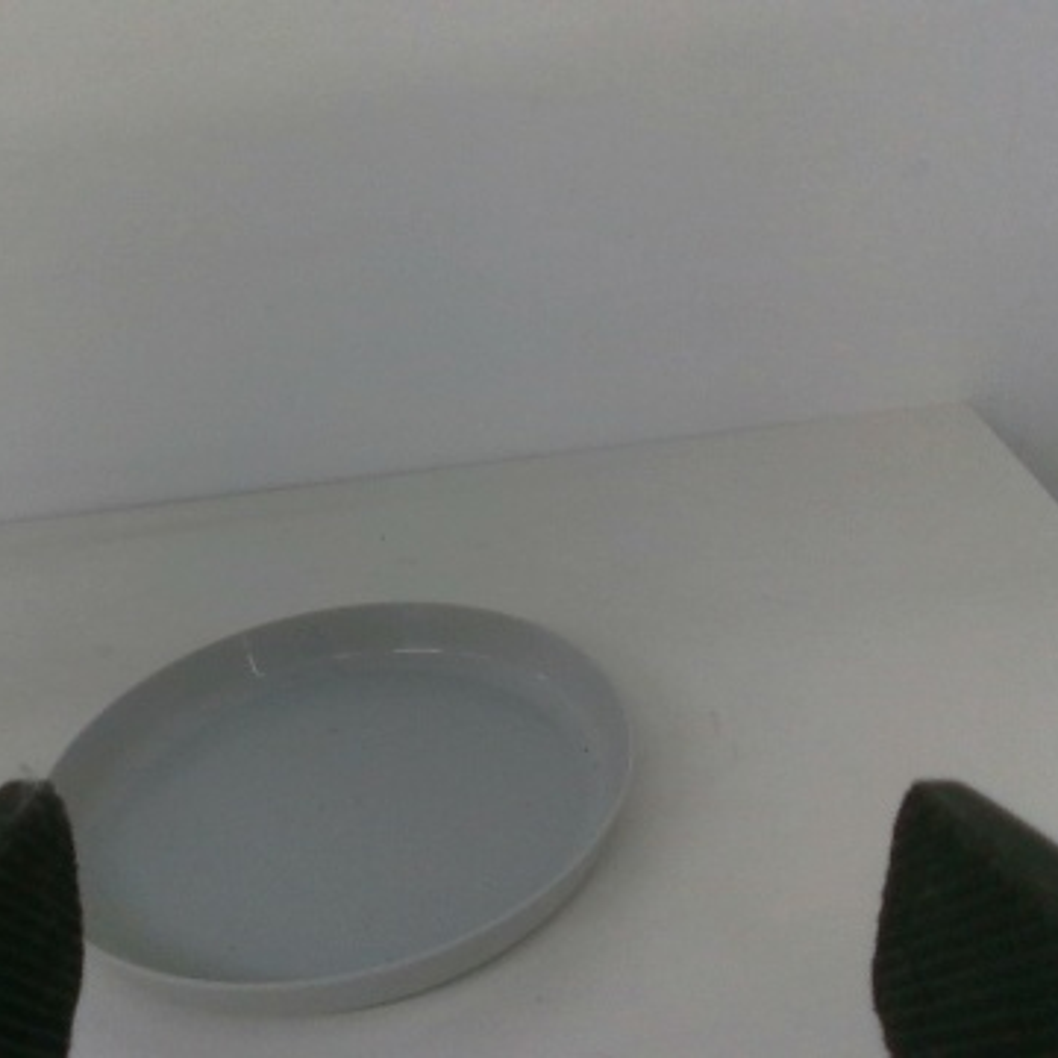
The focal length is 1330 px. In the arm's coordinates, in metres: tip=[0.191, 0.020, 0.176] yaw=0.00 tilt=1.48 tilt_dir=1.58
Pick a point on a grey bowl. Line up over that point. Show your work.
Grey bowl: pixel (348, 792)
Spot straight below the gripper: below the picture
Gap right in the picture ~ -0.048 m
Gap up in the picture ~ 0.251 m
Picture right, in the arm's axes = (cos(yaw), sin(yaw)) = (cos(0.00), sin(0.00)) = (1.000, 0.000)
Picture up, in the arm's axes = (-sin(yaw), cos(yaw)) = (0.000, 1.000)
Move = gap right * picture right + gap up * picture up = -0.048 * (1.000, 0.000) + 0.251 * (0.000, 1.000) = (-0.048, 0.251) m
Goal = tip + move = (0.191, 0.020) + (-0.048, 0.251) = (0.143, 0.271) m
Distance to move = sqrt((-0.048)**2 + 0.251**2) = 0.256 m
Lined up before moving (within 0.02 m)? 0.256 >= 0.02, so no
